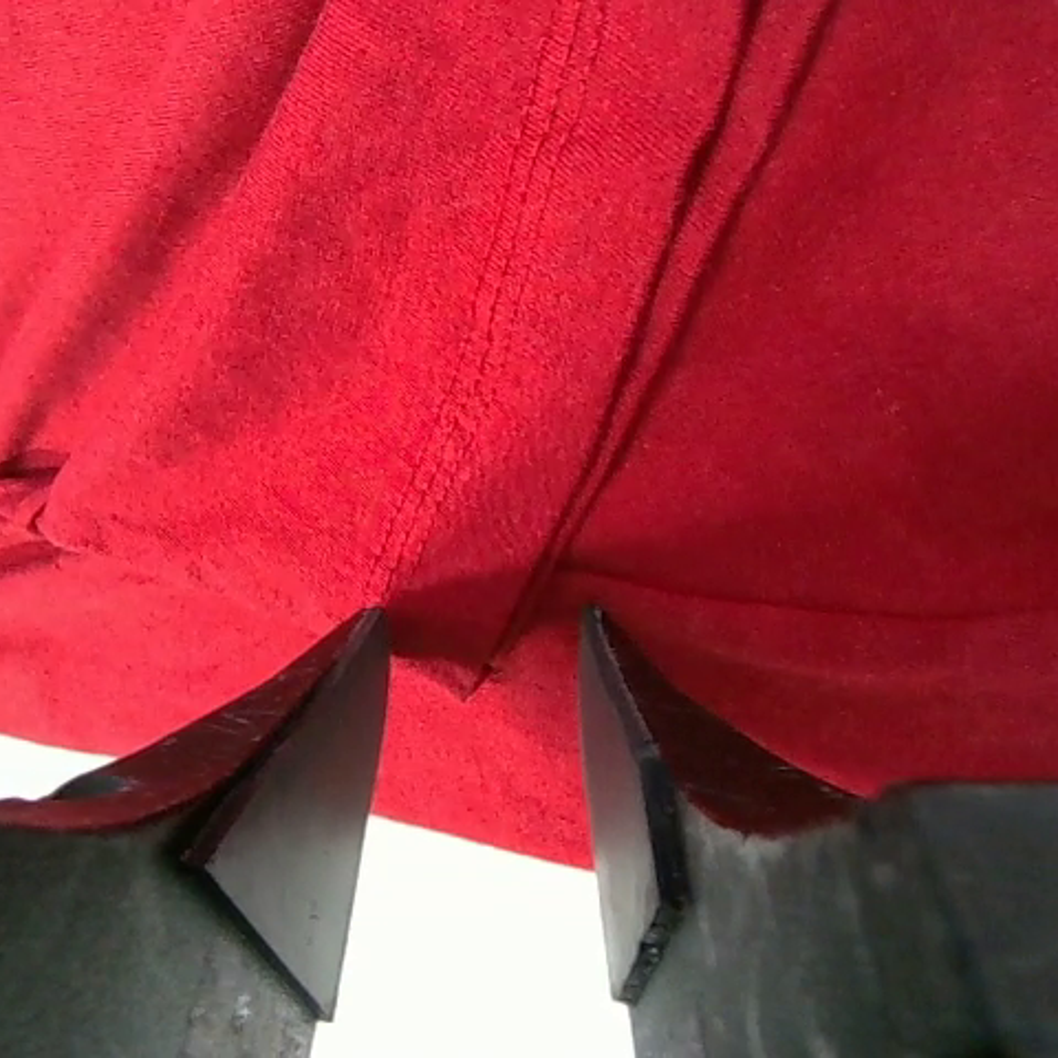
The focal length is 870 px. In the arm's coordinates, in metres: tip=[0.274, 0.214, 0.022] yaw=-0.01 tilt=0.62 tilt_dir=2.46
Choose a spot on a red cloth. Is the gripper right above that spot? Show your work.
Red cloth: pixel (765, 329)
Going straight down, the gripper lands at: (489, 623)
Gap right in the picture ≈ 0.038 m
Gap up in the picture ≈ 0.055 m
Picture right, in the arm's axes = (cos(yaw), sin(yaw)) = (cos(-0.01), sin(-0.01)) = (1.000, -0.010)
Picture up, in the arm's axes = (-sin(yaw), cos(yaw)) = (0.010, 1.000)
Move = gap right · picture right + gap up · picture up = 0.038 · (1.000, -0.010) + 0.055 · (0.010, 1.000) = (0.039, 0.055) m
Target = tip + move = (0.274, 0.214) + (0.039, 0.055) = (0.313, 0.269) m
Length of the move = √(0.039² + 0.055²) = 0.067 m
Lined up (within 0.02 m)? 0.067 ≥ 0.02, so no
